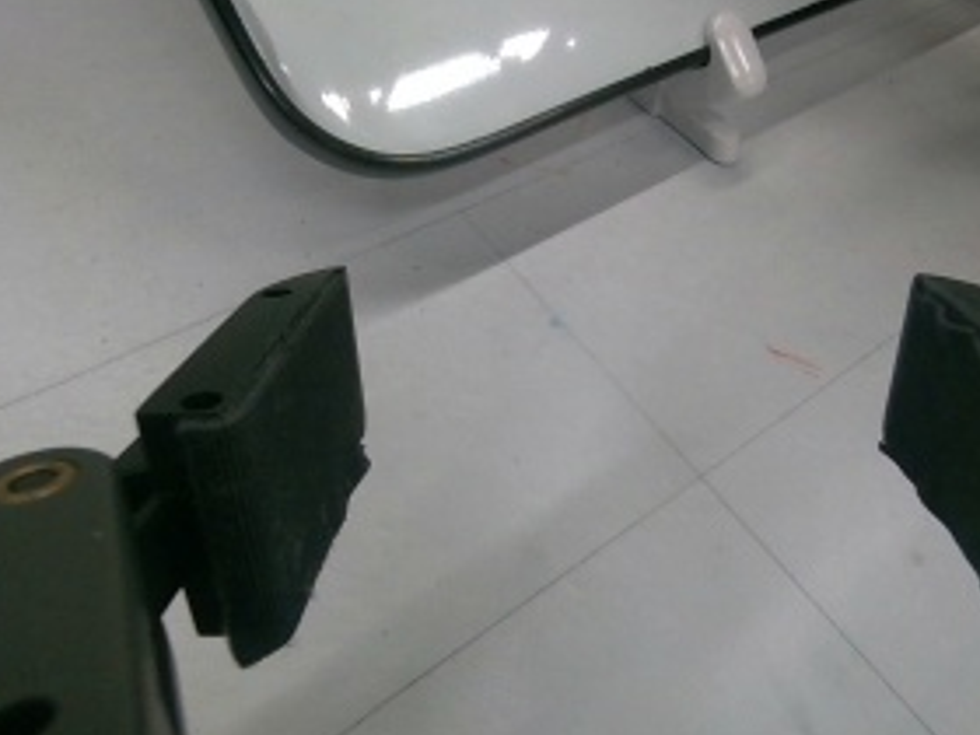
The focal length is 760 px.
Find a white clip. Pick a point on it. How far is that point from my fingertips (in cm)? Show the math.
Where the fingertips would meet: pixel (614, 359), depth ≈ 10.8 cm
White clip: pixel (687, 103), depth ≈ 21.4 cm
Forward = object depth - fingertip depth = 21.4 - 10.8 = 10.6 cm
Right of the fingertips ≈ 2.5 cm
Down from the fingertips ≈ -7.7 cm
Total distance = √(forward² + right² + down²) = √(10.6² + 2.5² + (-7.7)²) = 13.3 cm
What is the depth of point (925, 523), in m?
0.162
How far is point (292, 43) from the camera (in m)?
0.146
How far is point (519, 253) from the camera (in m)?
0.191
